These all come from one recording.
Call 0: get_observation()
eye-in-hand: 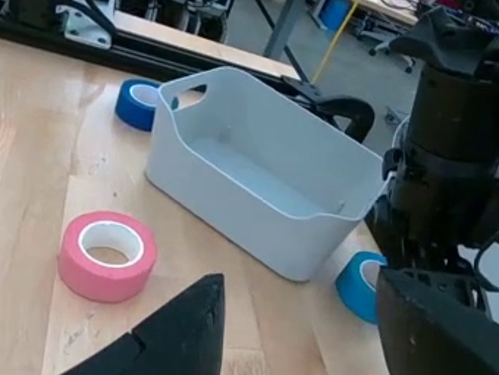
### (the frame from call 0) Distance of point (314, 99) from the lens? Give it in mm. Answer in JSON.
{"value_mm": 650}

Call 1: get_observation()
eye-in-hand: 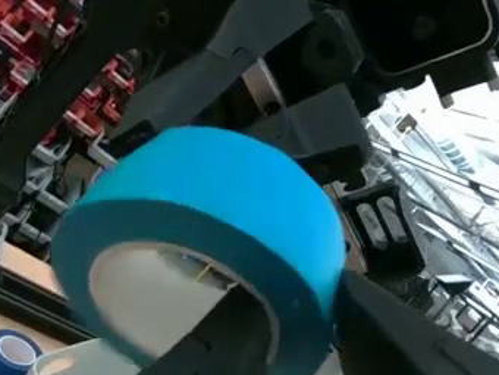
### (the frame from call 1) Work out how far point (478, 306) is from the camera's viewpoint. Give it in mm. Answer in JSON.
{"value_mm": 5174}

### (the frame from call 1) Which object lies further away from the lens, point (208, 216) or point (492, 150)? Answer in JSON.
{"value": "point (492, 150)"}

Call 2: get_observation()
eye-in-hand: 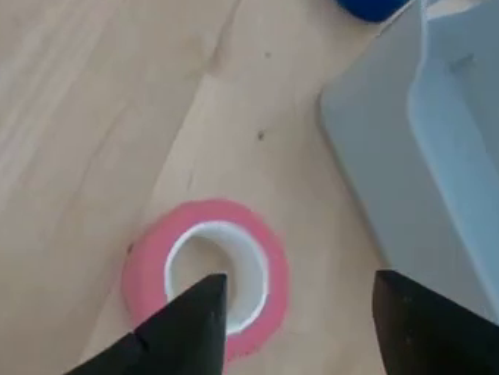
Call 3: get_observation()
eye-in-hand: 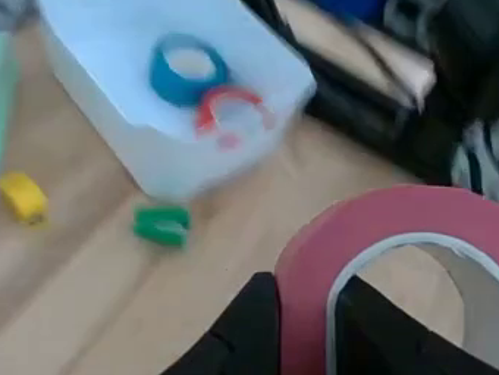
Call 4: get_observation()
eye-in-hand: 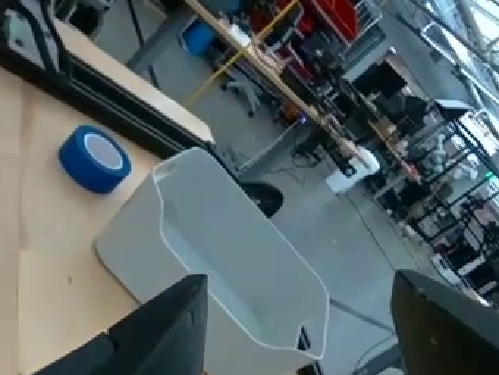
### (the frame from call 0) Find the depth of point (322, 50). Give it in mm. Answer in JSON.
{"value_mm": 3784}

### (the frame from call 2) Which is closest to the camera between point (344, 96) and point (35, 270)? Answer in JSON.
{"value": "point (35, 270)"}

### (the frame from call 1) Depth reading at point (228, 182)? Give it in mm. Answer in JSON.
{"value_mm": 91}

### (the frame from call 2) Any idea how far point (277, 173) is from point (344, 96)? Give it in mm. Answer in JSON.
{"value_mm": 51}

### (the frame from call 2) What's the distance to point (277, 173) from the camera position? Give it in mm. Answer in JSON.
{"value_mm": 233}

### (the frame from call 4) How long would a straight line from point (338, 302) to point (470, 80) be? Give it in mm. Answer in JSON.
{"value_mm": 2779}

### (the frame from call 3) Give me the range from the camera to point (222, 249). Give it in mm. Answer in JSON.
{"value_mm": 341}

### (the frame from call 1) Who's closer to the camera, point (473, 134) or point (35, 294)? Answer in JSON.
{"value": "point (35, 294)"}

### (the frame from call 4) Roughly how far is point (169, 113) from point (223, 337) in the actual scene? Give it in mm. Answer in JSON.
{"value_mm": 398}

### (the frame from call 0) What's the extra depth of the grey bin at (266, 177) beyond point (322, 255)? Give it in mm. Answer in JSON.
{"value_mm": 129}

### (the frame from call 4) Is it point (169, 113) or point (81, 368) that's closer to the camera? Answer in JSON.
{"value": "point (81, 368)"}

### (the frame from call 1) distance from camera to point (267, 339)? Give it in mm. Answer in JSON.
{"value_mm": 91}

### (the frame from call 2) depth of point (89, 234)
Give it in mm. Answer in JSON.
{"value_mm": 183}

